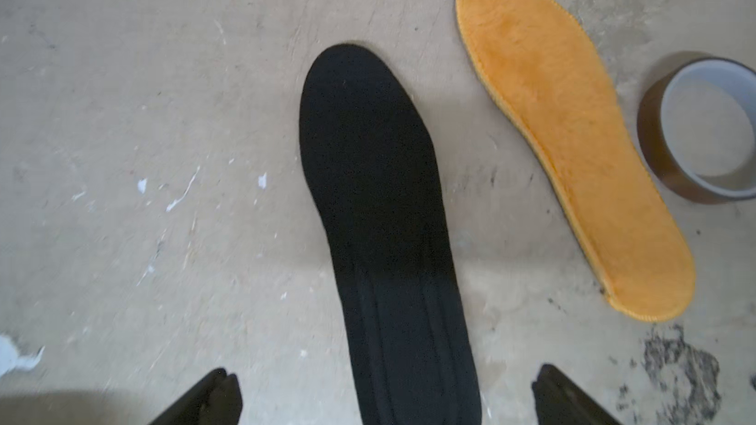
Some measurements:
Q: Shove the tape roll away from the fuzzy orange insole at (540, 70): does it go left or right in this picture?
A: Right.
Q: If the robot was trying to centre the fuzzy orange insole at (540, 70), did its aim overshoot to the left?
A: Yes.
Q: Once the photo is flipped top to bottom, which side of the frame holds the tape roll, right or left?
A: Right.
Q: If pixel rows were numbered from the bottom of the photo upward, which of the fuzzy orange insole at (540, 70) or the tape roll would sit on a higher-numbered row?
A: The fuzzy orange insole.
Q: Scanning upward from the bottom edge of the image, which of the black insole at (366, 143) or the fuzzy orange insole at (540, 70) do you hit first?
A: The black insole.
